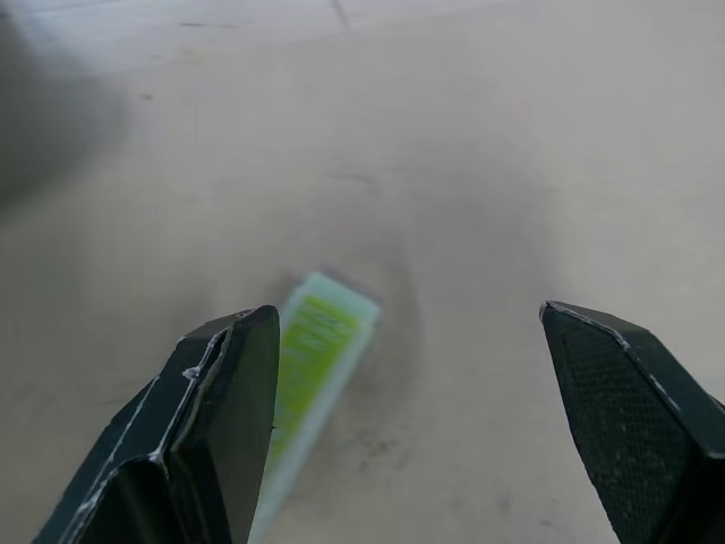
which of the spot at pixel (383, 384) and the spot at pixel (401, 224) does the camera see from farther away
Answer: the spot at pixel (401, 224)
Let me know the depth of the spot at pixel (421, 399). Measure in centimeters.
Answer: about 11.7 centimeters
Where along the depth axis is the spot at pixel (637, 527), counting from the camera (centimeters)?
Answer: about 6.6 centimeters
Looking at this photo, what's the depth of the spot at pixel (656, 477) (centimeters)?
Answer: about 6.2 centimeters
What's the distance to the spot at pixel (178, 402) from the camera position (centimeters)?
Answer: about 6.1 centimeters
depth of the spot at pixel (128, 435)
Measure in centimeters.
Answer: about 5.8 centimeters
